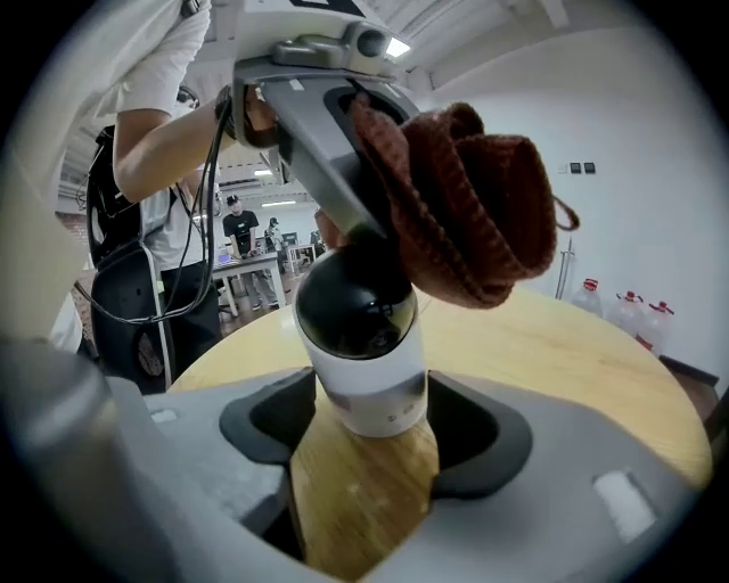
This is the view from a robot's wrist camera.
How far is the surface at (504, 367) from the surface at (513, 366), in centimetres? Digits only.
1
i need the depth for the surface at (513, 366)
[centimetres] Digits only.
15
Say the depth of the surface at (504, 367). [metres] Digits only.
0.15
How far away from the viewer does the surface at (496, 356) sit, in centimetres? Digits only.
17
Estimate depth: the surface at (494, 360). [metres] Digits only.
0.16
